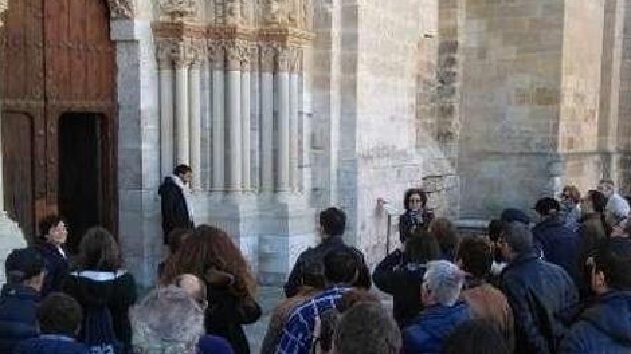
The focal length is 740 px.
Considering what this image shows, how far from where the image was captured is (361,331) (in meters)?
2.10

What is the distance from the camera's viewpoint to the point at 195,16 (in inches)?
319

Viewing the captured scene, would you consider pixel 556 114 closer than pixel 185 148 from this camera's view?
No

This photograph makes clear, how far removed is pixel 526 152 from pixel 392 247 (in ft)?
13.4

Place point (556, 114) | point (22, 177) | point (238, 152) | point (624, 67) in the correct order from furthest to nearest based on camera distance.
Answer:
point (624, 67)
point (556, 114)
point (238, 152)
point (22, 177)

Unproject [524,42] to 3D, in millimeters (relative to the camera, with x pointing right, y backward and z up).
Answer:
(3730, -12993, 2410)

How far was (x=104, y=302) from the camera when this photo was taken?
11.0 feet

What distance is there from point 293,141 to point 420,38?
474cm

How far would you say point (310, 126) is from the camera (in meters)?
9.15

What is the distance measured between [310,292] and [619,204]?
4.16 meters

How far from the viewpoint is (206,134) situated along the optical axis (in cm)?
846

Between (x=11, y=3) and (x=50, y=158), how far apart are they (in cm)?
150

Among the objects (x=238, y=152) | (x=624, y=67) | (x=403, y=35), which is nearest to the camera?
(x=238, y=152)

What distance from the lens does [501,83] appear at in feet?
43.8

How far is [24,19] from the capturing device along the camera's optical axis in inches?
278

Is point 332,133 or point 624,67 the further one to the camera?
point 624,67

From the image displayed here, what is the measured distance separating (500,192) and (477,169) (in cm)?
59

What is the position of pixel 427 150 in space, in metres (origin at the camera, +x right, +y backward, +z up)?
(1.98, -13.01, 0.47)

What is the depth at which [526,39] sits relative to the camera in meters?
13.0

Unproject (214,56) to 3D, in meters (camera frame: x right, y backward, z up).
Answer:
(-1.13, -8.31, 1.35)

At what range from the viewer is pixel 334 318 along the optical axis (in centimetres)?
272

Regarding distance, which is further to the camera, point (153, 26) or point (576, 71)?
point (576, 71)

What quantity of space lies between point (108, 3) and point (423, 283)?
227 inches
